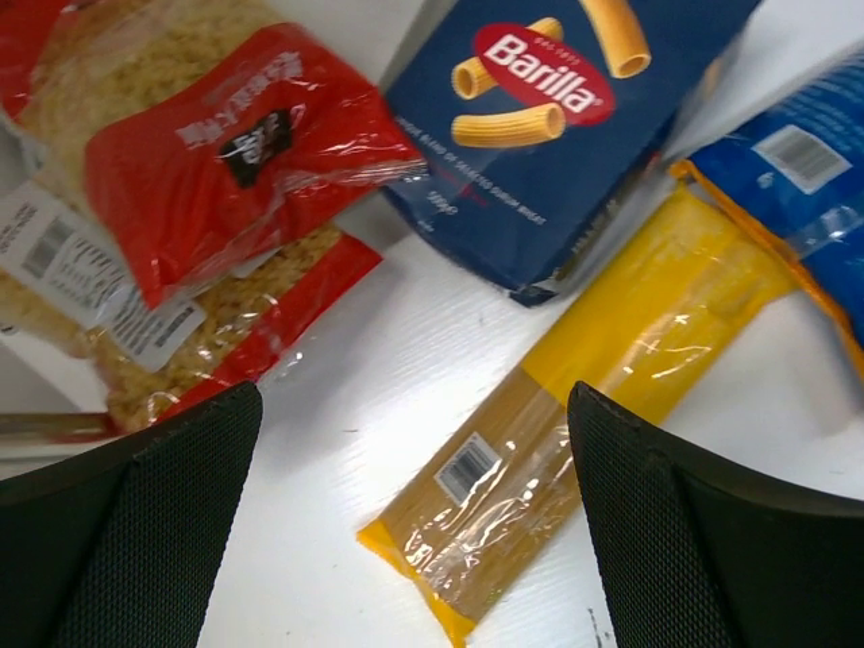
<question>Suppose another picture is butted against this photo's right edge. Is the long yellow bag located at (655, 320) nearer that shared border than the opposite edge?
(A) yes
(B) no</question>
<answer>A</answer>
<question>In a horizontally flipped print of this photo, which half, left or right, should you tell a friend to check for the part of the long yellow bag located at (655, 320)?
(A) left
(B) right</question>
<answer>A</answer>
